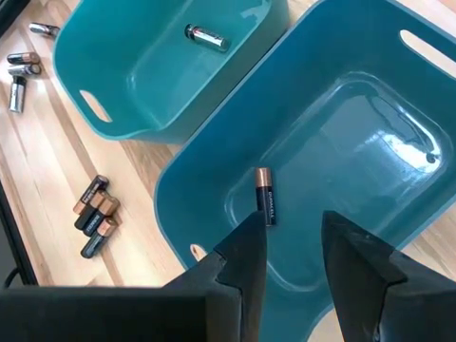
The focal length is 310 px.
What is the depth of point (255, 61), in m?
0.27
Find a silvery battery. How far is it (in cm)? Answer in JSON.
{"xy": [206, 36], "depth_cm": 30.6}
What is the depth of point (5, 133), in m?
0.43
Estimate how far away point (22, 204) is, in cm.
39.5
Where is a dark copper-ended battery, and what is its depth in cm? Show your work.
Pixel: (263, 195)
Opposite edges: (262, 167), (267, 225)
Apparent span = √((267 - 262)² + (225 - 167)²) = 58 px
True span ≈ 4.9 cm
Depth = focal length · true span / apparent span = 310 · 4.9 / 58 = 26.2 cm
